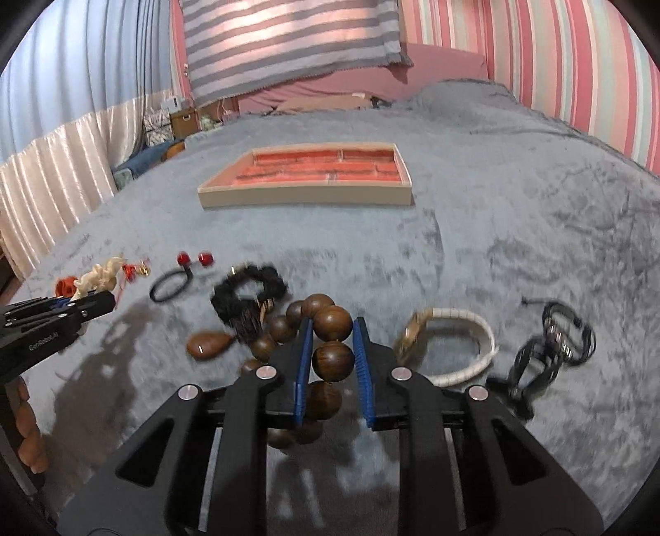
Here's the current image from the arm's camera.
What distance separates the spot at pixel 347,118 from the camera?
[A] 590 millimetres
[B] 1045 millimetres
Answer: B
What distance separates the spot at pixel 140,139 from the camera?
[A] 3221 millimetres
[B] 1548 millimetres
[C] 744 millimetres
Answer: B
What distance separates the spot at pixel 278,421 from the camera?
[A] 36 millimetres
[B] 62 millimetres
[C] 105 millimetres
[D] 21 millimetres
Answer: B
